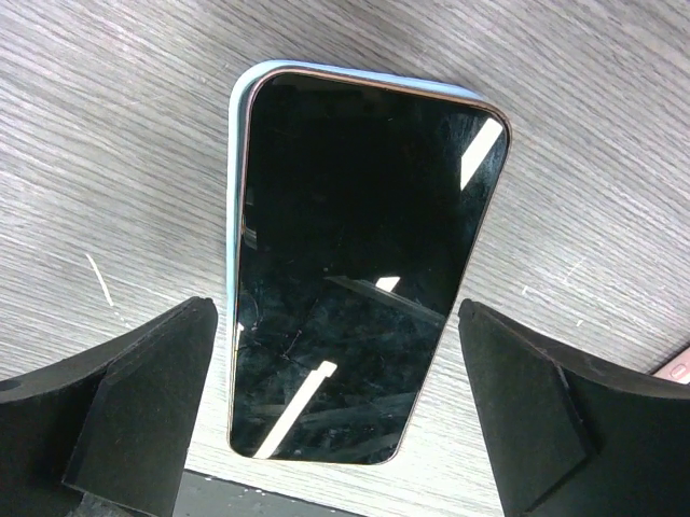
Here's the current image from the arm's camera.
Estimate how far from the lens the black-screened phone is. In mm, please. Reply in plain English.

About 140 millimeters.

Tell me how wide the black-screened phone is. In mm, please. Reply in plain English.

74 millimeters

